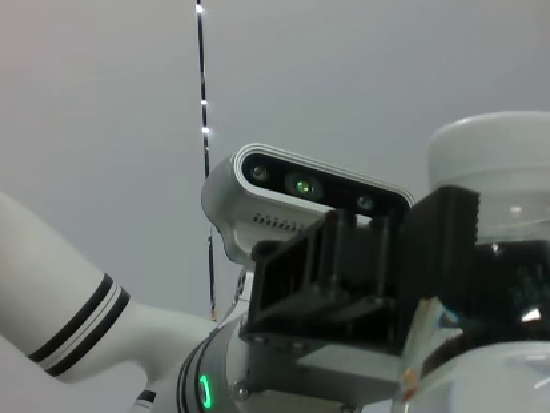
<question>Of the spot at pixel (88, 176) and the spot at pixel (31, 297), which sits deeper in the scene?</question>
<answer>Of the spot at pixel (88, 176) and the spot at pixel (31, 297), the camera is farther from the spot at pixel (88, 176).</answer>
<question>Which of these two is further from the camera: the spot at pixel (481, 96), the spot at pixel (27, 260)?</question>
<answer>Of the spot at pixel (481, 96) and the spot at pixel (27, 260), the one with the larger depth is the spot at pixel (481, 96).</answer>
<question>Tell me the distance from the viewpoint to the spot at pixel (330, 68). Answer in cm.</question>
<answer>The camera's distance to the spot at pixel (330, 68) comes out to 85.1 cm.</answer>
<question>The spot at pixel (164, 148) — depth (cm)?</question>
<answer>Measured from the camera, the spot at pixel (164, 148) is 81.9 cm away.</answer>
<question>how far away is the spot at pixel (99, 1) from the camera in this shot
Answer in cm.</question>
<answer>From the viewpoint of this photo, the spot at pixel (99, 1) is 82.1 cm away.</answer>
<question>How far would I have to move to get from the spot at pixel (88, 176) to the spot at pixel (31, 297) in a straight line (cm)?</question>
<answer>The spot at pixel (31, 297) lies at a distance from the spot at pixel (88, 176) of about 41.0 cm.</answer>
